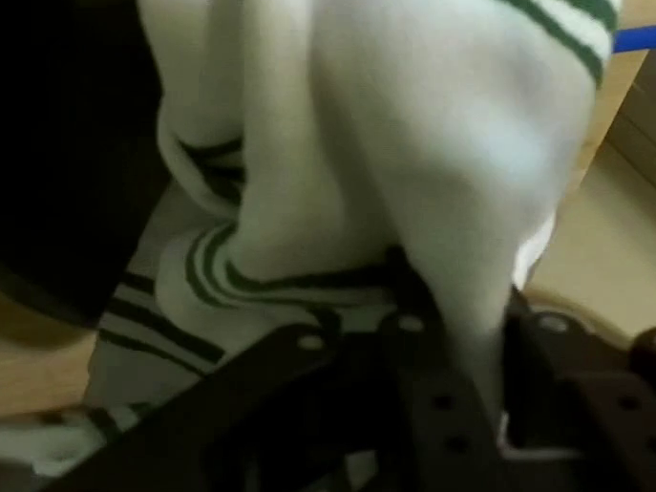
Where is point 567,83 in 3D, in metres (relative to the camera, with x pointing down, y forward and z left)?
(-0.029, 0.126, -0.043)

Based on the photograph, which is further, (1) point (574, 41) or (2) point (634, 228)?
(2) point (634, 228)

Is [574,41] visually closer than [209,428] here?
No

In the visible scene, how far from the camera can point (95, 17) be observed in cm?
28.3

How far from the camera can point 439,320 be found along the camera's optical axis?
0.432 ft

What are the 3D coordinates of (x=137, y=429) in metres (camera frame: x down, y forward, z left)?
(0.026, 0.099, 0.027)

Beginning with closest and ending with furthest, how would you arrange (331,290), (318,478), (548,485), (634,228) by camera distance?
(548,485) → (318,478) → (331,290) → (634,228)

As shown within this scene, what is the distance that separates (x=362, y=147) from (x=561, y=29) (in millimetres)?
41

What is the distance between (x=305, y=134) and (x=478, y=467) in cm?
7.3

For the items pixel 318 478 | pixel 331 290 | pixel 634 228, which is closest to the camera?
pixel 318 478

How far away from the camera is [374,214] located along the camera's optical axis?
5.71 inches

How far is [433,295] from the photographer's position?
0.142m

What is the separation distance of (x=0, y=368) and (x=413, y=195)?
0.395 m

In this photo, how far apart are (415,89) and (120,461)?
0.256 ft

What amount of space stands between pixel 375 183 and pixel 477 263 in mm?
25

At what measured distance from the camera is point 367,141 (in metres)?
0.132

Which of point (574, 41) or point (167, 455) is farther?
point (574, 41)

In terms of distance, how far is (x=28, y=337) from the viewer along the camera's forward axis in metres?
0.436

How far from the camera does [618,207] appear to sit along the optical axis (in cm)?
84.1

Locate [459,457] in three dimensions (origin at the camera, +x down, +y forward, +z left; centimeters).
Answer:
(2.6, 8.7, -1.6)

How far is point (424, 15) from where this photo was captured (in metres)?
0.123

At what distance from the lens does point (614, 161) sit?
91.2cm
